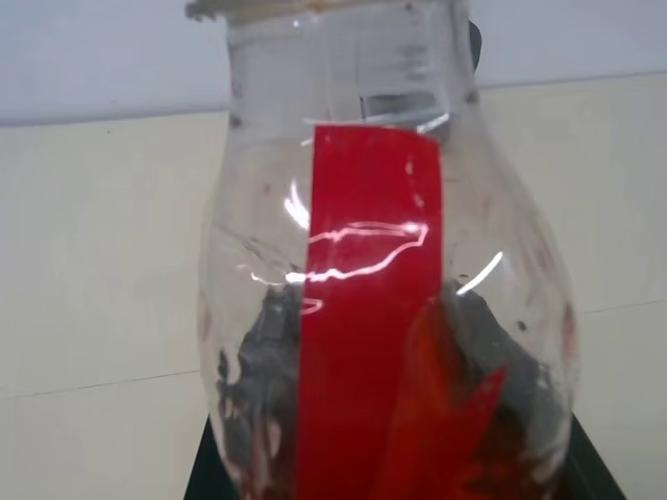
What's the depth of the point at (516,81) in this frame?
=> 0.490 metres
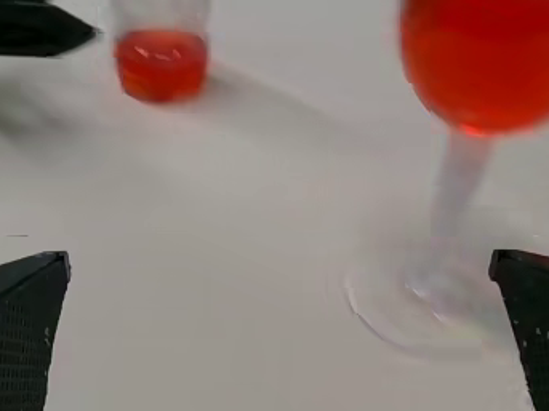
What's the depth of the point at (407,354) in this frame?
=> 0.257 metres
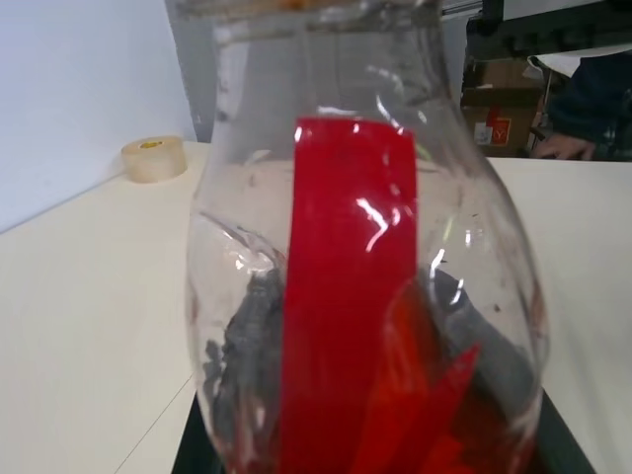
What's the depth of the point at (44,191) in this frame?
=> 0.587 metres
